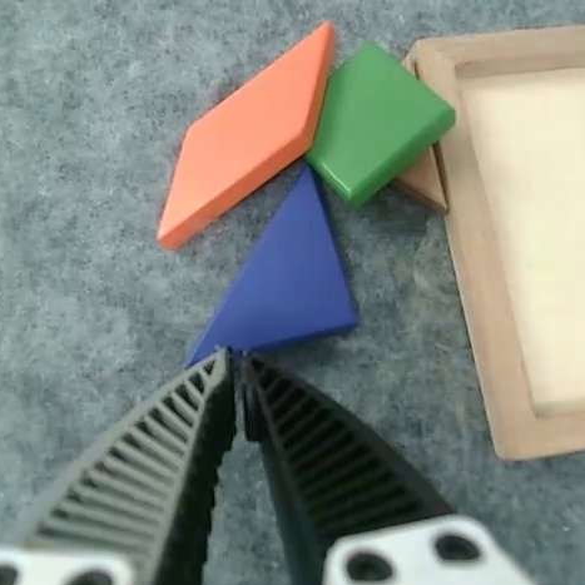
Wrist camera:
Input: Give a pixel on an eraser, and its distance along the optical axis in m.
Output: not in frame
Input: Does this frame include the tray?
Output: yes
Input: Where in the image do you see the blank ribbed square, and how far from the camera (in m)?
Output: not in view
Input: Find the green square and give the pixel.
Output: (378, 119)
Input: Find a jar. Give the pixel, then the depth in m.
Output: no jar visible
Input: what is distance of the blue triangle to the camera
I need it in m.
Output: 0.147 m
